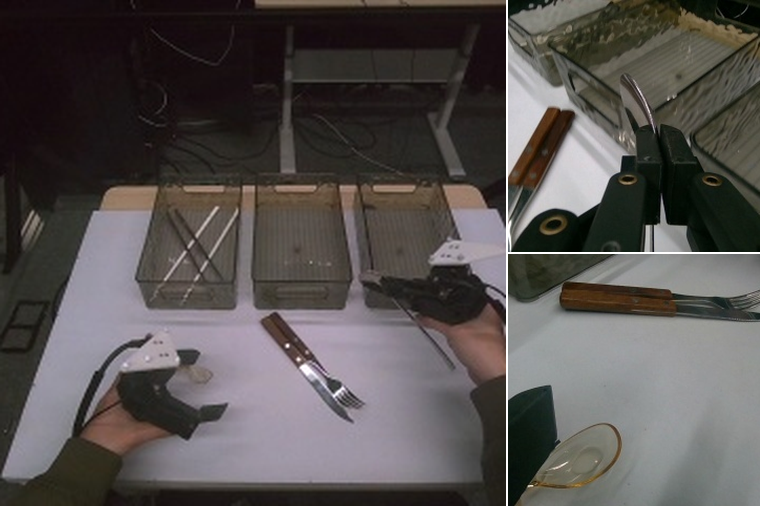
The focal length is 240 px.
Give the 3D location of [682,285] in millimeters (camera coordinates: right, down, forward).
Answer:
(53, -103, 254)

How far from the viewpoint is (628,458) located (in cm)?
13.2

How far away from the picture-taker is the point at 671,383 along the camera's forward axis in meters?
0.17

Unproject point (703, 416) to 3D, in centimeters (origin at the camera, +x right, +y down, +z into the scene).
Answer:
(4.6, 2.4, 15.4)

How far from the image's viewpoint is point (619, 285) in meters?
0.24

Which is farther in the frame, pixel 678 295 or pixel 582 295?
pixel 678 295

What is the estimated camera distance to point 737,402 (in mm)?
163

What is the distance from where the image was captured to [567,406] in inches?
5.85

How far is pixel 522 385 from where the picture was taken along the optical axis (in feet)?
0.51

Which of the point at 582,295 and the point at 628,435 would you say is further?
the point at 582,295

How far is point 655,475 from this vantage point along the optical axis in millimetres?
128

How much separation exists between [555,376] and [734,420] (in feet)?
0.40

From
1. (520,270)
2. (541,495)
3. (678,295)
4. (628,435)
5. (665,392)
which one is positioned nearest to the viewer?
(541,495)

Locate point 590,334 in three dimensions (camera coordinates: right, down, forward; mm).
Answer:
(-34, -36, 191)

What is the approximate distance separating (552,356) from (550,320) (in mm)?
41

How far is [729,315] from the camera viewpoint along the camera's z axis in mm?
222

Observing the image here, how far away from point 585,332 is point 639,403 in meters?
0.08

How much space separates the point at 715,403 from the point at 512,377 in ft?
0.45

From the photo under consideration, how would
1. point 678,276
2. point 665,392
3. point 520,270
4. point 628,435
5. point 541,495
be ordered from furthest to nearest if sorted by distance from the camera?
point 678,276 > point 520,270 > point 665,392 > point 628,435 > point 541,495

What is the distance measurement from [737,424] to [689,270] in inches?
7.88

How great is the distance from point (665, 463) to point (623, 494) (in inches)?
1.09

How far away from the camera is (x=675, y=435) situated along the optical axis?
144 mm

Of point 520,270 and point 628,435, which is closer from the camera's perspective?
point 628,435
